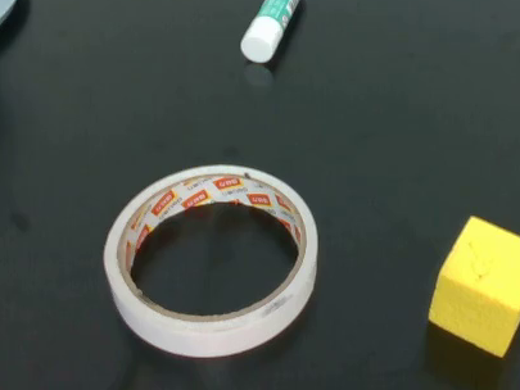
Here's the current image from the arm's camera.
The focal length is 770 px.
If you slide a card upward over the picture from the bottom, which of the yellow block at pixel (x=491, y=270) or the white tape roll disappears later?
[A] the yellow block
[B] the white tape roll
[A]

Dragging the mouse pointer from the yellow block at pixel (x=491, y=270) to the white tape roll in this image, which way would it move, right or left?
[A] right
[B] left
[B]

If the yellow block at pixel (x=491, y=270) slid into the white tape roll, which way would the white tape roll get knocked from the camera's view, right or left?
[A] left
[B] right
[A]

